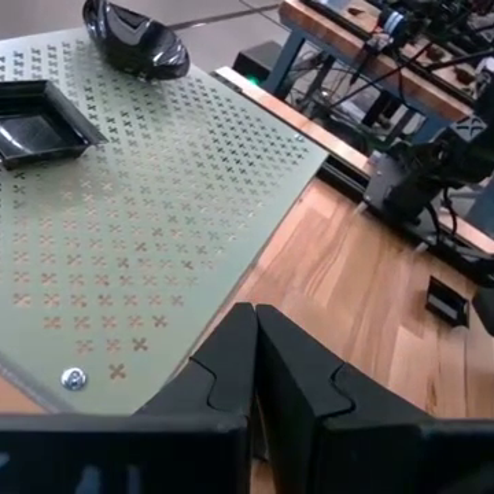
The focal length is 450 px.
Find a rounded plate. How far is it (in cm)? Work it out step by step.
Location: (133, 33)
Edges: (84, 23), (189, 66)
Size in pixels = √((189 − 84)² + (66 − 23)²) = 113 px
Actual size ≈ 8.4 cm
Distance = focal length × actual size / size in pixels = 450 × 8.4 / 113 = 33.5 cm
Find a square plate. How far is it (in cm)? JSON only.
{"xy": [25, 117], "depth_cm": 24.5}
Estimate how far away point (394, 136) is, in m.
2.200
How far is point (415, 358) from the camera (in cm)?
48.4
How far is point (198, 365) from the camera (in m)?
0.072
